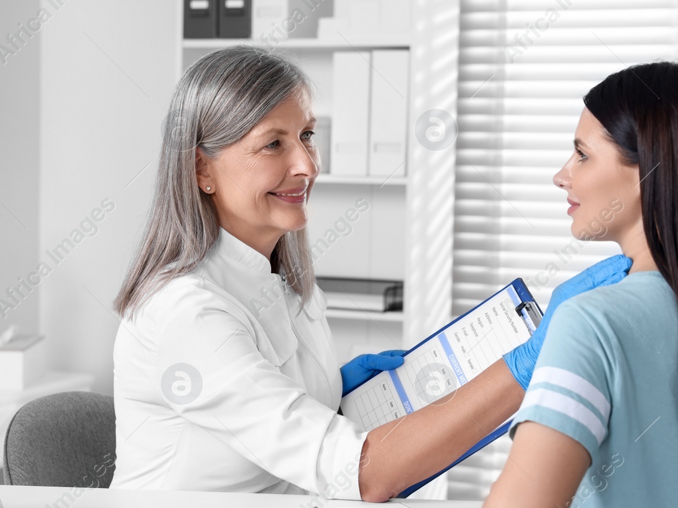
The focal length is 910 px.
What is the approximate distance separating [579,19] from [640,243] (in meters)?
1.79

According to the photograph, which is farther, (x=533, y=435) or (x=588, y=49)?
(x=588, y=49)

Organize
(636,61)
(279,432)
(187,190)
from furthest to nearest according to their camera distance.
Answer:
(636,61) → (187,190) → (279,432)

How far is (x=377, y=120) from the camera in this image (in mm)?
2767

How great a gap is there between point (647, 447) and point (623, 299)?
0.59 ft

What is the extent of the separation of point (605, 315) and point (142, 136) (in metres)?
2.47

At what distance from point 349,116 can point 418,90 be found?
22cm

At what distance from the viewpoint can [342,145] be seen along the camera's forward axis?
280cm

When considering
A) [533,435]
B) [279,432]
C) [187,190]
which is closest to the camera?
[533,435]

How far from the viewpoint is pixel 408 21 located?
9.08ft

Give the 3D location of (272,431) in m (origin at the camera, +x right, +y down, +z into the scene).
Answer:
(-0.10, 0.26, 1.31)

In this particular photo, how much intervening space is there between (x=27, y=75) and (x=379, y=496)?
2515 mm

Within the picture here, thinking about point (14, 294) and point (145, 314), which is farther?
point (14, 294)

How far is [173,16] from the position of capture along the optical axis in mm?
3245

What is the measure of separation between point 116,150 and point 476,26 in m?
1.35

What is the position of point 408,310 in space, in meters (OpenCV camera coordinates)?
(0.21, 0.17, 2.76)

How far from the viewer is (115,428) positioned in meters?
1.81

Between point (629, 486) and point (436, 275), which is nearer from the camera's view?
point (629, 486)

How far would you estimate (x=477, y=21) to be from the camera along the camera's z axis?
2.93 m

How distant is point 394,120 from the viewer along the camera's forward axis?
2.75 m

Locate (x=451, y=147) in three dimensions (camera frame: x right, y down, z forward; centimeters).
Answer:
(35, -33, 286)

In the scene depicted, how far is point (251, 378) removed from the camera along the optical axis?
1335 mm

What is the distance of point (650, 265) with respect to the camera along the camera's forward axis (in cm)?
120
